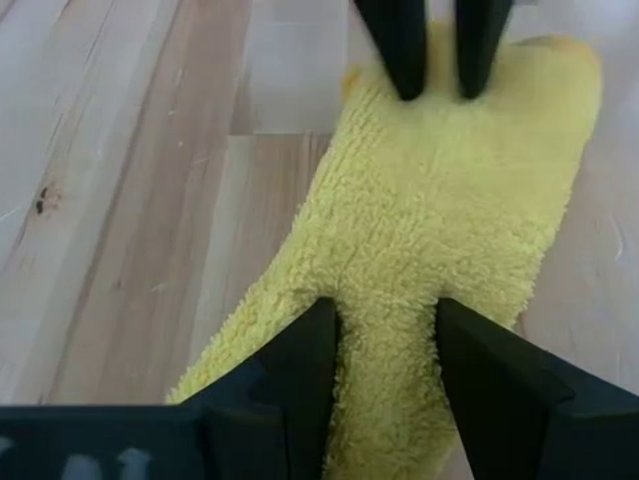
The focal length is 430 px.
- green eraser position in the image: green eraser not visible
- the spot at pixel [458, 226] camera range (centimetres): 10.9
- pixel of the yellow towel: [445, 227]
- the spot at pixel [107, 62] camera range (centimetres): 18.5
